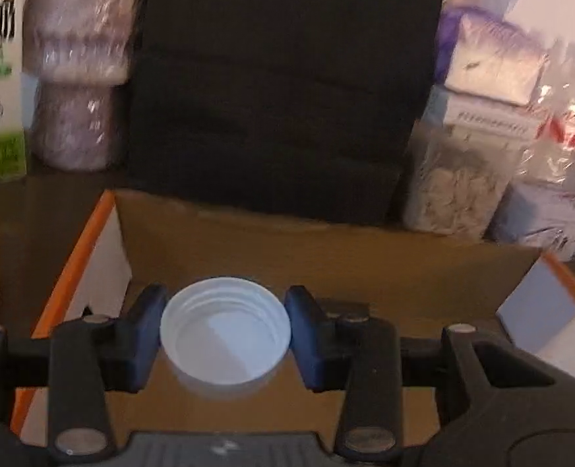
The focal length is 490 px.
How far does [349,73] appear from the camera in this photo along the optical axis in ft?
1.357

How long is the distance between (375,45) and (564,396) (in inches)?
15.01

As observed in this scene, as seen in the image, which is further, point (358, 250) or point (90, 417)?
point (358, 250)

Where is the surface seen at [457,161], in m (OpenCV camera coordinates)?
(0.167, -0.067, 0.459)

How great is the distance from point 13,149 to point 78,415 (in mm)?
416

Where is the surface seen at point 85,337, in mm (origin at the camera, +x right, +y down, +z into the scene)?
(-39, 22, 91)

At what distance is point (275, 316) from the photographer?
135 mm

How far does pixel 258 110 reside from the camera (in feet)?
1.421

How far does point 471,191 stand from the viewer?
0.473 metres

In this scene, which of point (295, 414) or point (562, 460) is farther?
point (295, 414)

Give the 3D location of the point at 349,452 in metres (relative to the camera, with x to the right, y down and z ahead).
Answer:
(0.009, 0.030, 0.063)

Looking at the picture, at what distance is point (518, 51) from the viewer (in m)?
0.389

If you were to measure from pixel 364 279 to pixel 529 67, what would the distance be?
252mm

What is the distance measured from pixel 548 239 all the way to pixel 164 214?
40.6cm

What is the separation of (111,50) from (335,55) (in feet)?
0.659

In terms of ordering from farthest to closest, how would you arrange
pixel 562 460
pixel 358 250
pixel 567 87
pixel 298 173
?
1. pixel 567 87
2. pixel 298 173
3. pixel 358 250
4. pixel 562 460

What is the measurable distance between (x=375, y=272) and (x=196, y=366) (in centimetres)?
24.1

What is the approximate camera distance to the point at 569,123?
20.25 inches

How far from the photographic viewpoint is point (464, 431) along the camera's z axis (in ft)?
0.212

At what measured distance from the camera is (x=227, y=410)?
0.873 feet

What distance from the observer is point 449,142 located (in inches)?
17.62

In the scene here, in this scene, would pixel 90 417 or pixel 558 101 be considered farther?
pixel 558 101

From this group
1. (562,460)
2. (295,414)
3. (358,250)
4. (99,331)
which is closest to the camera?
(562,460)
